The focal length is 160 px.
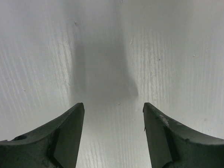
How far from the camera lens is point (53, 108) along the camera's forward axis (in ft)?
0.540

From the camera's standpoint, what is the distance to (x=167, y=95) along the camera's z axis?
0.544 feet

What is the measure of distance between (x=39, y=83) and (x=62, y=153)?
89 millimetres

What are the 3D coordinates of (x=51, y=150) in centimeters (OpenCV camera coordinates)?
(-2.8, 3.1, 7.4)

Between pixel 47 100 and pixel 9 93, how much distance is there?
0.037m

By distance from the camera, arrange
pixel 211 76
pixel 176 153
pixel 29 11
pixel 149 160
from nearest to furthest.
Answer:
pixel 176 153, pixel 29 11, pixel 211 76, pixel 149 160

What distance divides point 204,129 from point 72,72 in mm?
162

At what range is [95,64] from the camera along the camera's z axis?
6.01 inches

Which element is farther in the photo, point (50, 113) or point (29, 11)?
point (50, 113)

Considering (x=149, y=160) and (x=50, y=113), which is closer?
(x=50, y=113)

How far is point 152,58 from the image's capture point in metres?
0.153

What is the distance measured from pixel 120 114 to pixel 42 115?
0.264 ft

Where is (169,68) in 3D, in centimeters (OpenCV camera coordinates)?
(5.7, -1.5, 15.7)

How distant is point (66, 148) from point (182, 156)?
64mm

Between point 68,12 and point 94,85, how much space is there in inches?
2.70

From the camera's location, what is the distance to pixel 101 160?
0.618 ft

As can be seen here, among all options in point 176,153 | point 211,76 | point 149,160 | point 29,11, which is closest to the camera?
point 176,153

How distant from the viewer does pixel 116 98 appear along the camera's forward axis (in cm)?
16.4

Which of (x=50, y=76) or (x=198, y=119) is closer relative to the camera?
(x=50, y=76)

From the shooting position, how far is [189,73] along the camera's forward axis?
160 mm

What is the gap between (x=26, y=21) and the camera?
0.138 meters

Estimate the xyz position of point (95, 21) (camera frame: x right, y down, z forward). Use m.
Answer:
(-0.014, -0.054, 0.141)

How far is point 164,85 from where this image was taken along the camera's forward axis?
0.162m
